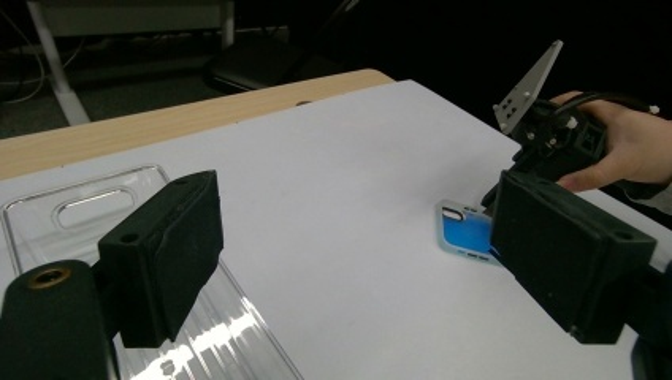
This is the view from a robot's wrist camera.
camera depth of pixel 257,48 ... 117.5 cm.
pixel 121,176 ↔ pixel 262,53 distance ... 100.0 cm.
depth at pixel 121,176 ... 26.4 cm.
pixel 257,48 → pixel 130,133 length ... 84.9 cm.
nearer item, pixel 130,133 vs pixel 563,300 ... Pixel 563,300.
